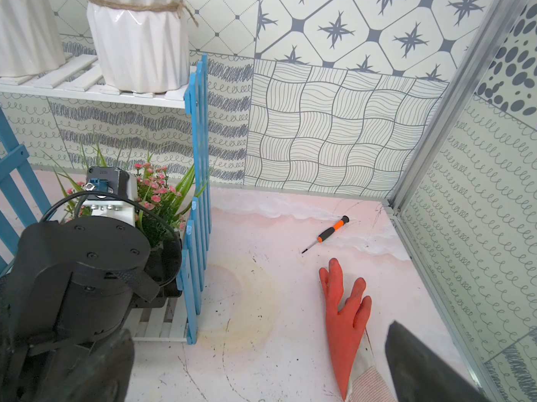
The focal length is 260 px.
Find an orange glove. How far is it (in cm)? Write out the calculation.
Pixel: (345, 322)
Opposite edges: (326, 331), (365, 326)
Apparent size = sqrt((365 - 326)**2 + (331 - 326)**2) = 39 px
Real size ~ 5.5 cm
Distance from the camera = focal length * real size / apparent size = 260 * 5.5 / 39 = 36.7 cm
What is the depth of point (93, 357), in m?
0.08
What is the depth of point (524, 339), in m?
0.36
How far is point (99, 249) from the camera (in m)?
0.17
